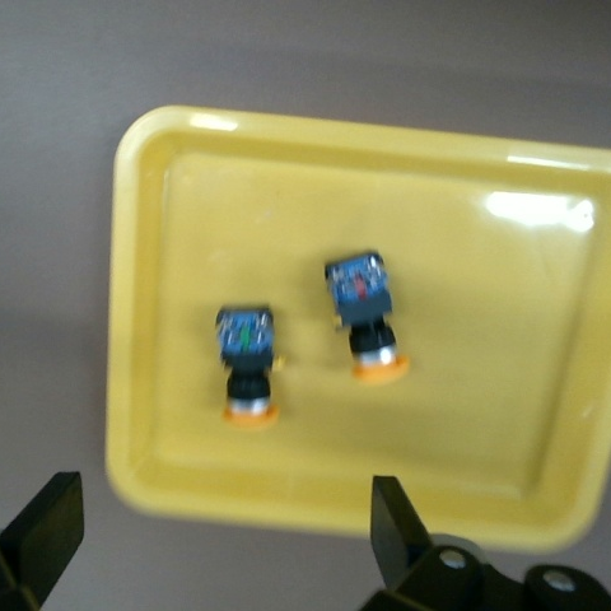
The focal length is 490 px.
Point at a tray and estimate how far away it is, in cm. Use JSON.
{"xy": [159, 255], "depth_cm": 32.5}
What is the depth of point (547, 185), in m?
0.308
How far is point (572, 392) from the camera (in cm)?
33.6
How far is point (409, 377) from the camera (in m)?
0.342
